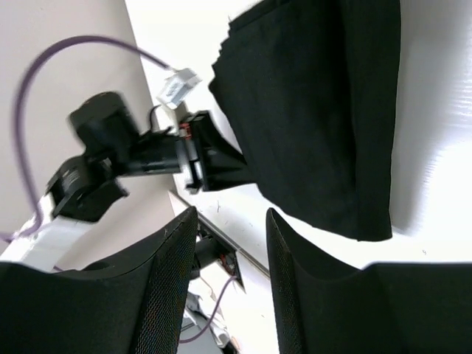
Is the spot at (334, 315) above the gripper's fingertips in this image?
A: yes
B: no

B

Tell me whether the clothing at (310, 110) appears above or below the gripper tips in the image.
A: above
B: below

A

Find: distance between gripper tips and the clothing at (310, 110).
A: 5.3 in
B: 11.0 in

A

